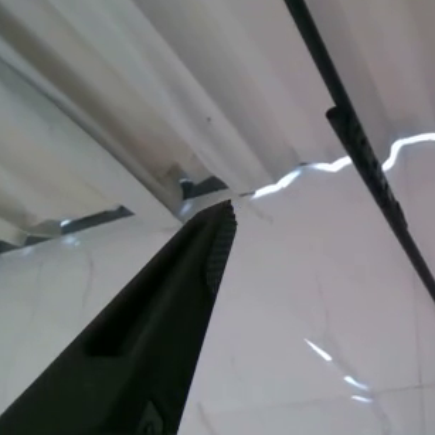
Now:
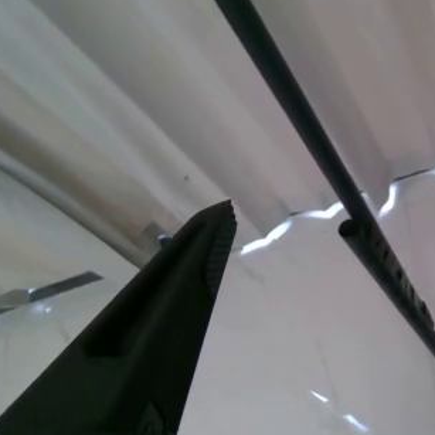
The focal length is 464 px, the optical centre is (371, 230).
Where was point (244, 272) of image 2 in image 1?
[255, 214]
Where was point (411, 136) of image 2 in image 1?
[412, 93]
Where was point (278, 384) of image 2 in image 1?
[279, 305]
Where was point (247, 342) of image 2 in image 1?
[254, 270]
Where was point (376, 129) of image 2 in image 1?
[380, 83]
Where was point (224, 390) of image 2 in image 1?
[231, 309]
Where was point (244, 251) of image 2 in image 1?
[256, 195]
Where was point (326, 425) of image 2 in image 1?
[319, 339]
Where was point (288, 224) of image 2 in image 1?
[297, 173]
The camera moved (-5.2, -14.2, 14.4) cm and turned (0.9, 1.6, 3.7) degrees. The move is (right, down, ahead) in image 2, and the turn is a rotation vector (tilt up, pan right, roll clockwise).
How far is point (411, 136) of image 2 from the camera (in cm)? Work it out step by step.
Match in image 1: (412, 93)
Lens distortion: small
Without the rotation = (412, 93) rotated by (-0.9, -1.6, -3.7) degrees = (390, 99)
Disparity in y = 99 − 136 = -37 px
Pixels from centre = 99 − 230 = -131 px
Depth = (focal length × move down − pixels from centre × move ahead) ÷ disparity = (464 × (-14.2) − (-131) × 14.4) ÷ (-37) = (-6588.8 − (-1886.4)) ÷ (-37) = -4702.4 ÷ (-37) = 127.1 cm
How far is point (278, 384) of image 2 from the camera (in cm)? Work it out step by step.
Match in image 1: (279, 305)
Lens distortion: small
Without the rotation = (279, 305) rotated by (-0.9, -1.6, -3.7) degrees = (271, 319)
Disparity in y = 319 − 384 = -65 px
Pixels from centre = 319 − 230 = 89 px
Depth = (focal length × move down − pixels from centre × move ahead) ÷ disparity = (464 × (-14.2) − 89 × 14.4) ÷ (-65) = (-6588.8 − 1281.6) ÷ (-65) = -7870.4 ÷ (-65) = 121.1 cm
